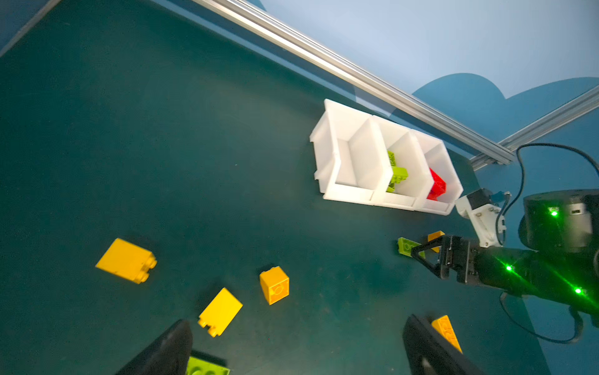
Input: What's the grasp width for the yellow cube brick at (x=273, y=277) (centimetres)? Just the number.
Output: 3.7
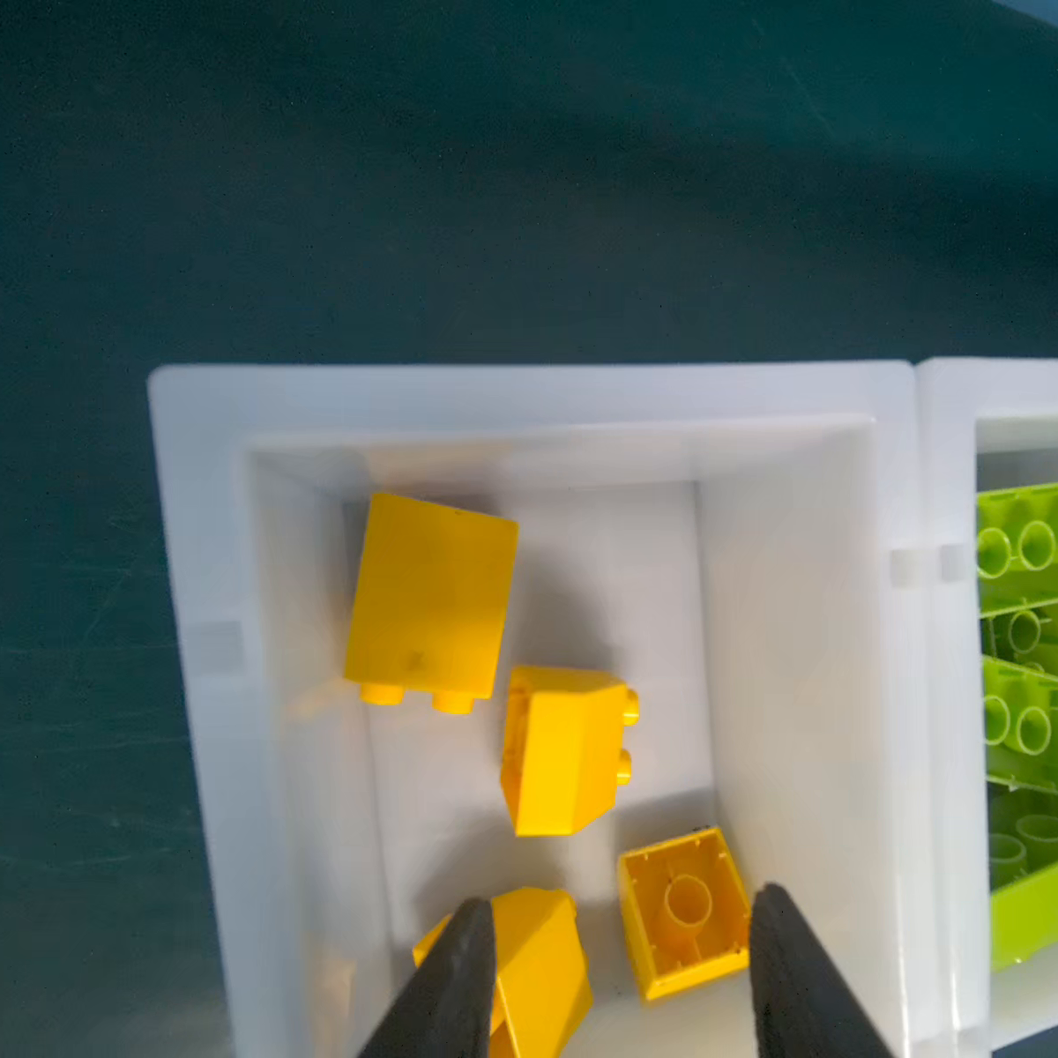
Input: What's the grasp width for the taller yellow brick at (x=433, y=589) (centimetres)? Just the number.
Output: 3.2
